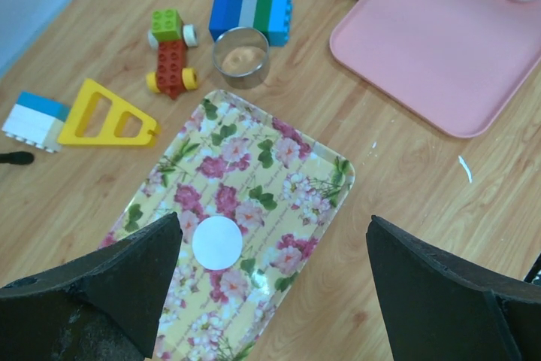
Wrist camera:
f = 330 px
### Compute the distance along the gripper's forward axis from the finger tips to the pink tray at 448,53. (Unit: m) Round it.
0.30m

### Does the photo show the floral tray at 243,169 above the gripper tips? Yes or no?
Yes

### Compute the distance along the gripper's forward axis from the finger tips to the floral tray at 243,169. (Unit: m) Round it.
0.18m

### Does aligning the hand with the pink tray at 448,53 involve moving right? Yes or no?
Yes

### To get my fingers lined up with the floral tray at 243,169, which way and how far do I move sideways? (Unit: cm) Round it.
Left: 4cm

